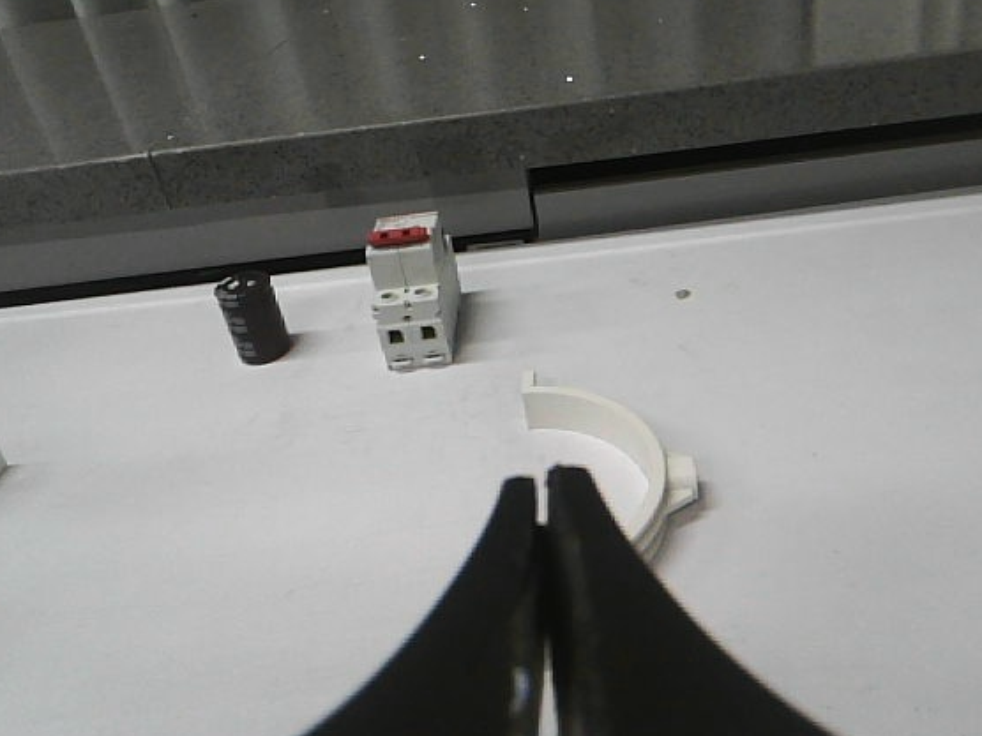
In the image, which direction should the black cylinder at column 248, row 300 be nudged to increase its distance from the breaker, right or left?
Left.
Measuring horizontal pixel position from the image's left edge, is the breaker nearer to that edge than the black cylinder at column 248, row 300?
No.
